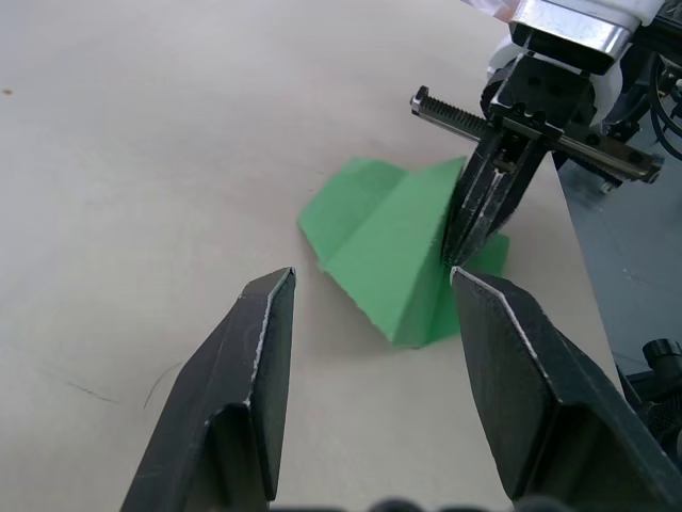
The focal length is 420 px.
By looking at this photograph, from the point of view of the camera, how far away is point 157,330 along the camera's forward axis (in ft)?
0.51

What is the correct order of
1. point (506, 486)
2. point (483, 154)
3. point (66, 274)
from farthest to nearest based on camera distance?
point (483, 154)
point (66, 274)
point (506, 486)

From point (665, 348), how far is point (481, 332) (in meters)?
0.59

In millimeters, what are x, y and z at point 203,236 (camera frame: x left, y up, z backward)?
(61, 8, -191)

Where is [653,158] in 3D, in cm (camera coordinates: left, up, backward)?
(-13.8, 4.1, -18.2)

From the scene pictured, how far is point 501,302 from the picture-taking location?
0.247 ft

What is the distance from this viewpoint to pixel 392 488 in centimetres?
14.2

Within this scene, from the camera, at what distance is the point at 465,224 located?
19.6cm

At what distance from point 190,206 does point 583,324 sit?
0.21 m

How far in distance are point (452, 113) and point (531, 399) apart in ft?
0.60

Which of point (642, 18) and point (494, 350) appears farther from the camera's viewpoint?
point (642, 18)

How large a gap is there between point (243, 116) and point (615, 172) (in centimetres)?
20.5

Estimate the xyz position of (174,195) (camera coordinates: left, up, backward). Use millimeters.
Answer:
(79, 28, -202)

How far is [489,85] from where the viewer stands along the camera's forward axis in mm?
228

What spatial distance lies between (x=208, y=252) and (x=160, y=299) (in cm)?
3.1

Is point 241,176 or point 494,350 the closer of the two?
point 494,350

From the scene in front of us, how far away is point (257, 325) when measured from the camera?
0.07m

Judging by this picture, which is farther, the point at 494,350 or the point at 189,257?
the point at 189,257

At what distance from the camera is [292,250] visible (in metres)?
0.20

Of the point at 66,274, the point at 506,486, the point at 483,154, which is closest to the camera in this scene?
the point at 506,486

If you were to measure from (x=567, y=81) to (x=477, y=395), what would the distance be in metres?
0.18

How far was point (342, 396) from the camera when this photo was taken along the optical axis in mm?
158

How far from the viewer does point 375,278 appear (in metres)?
0.18
